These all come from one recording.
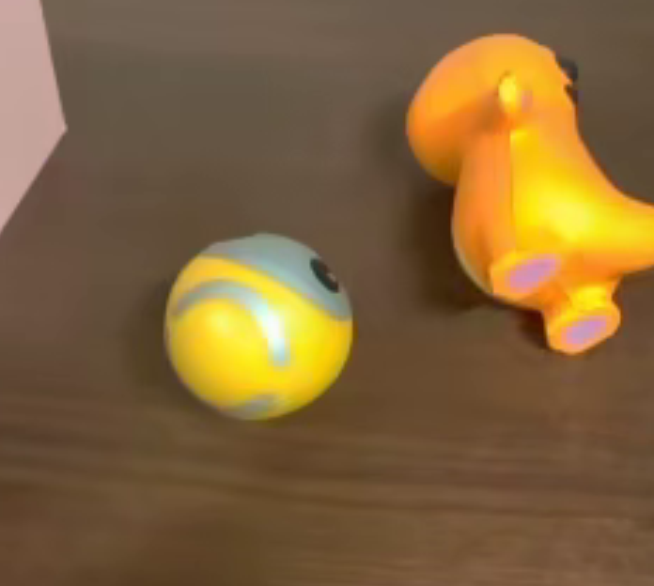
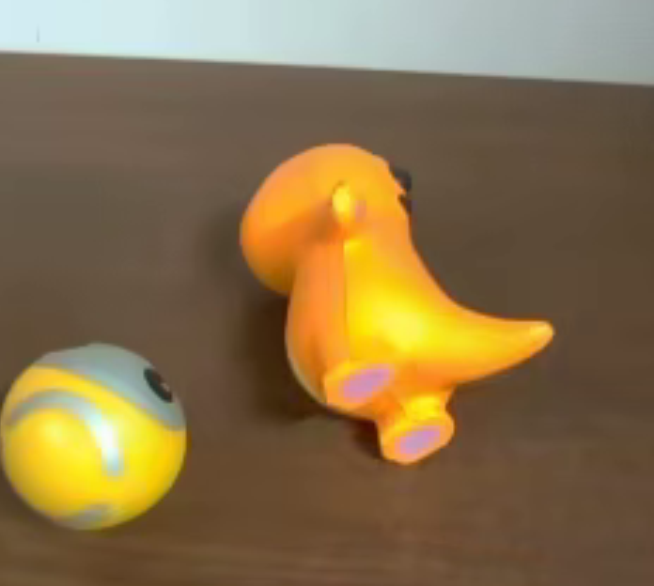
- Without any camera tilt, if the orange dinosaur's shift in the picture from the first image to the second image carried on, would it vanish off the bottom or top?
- bottom
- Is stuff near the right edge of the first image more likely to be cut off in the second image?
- no
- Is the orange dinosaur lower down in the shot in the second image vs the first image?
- yes
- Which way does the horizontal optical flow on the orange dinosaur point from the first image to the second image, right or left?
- left
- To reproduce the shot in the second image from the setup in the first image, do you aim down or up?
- up
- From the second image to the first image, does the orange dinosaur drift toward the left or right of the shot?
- right
